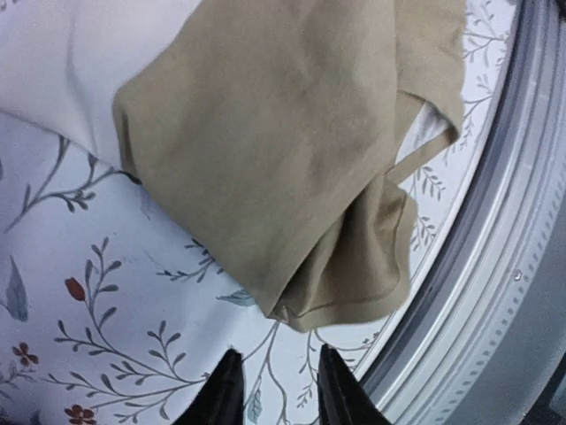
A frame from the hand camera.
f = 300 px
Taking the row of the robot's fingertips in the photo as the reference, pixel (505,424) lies below it.
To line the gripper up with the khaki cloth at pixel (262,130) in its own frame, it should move 7 mm left and 68 mm up.
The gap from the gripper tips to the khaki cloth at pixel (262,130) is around 79 mm.
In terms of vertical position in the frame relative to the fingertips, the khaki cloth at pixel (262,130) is further up.
